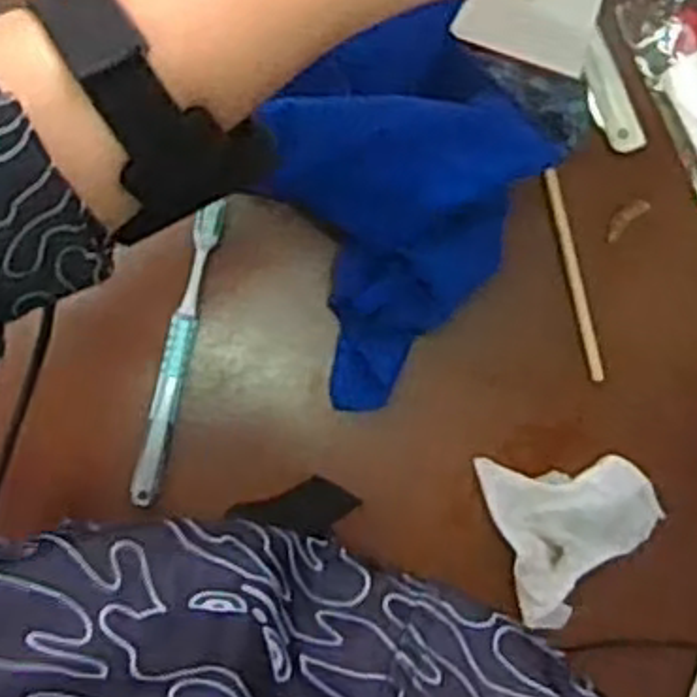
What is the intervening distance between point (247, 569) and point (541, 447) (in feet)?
1.35

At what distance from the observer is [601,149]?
680mm

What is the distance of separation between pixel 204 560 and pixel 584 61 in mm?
476

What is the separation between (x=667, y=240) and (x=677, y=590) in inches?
8.66

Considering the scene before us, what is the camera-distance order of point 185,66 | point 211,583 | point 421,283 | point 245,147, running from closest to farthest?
point 211,583 → point 185,66 → point 245,147 → point 421,283

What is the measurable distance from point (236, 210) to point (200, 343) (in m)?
0.08

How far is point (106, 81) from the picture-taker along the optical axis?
0.33 m

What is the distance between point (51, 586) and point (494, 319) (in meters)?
0.45

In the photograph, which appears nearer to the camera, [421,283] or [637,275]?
[421,283]

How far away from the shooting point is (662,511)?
2.229 feet

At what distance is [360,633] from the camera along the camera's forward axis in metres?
0.31

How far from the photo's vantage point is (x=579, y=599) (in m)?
0.67

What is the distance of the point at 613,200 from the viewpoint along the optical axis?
2.250 ft

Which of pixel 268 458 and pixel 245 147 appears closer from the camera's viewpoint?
pixel 245 147

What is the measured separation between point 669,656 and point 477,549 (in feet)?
0.48

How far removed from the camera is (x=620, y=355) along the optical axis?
0.68 metres

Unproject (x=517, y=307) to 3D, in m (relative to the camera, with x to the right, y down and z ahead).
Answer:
(0.103, -0.025, 0.678)

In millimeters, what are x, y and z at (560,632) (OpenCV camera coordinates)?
(128, 171, 663)

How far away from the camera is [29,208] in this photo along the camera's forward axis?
32.7cm

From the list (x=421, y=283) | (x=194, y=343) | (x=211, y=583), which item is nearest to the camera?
(x=211, y=583)

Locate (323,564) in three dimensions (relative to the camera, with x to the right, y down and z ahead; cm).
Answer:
(-0.8, 6.5, 33.3)

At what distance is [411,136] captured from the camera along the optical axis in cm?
57.9

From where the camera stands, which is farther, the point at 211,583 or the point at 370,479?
the point at 370,479
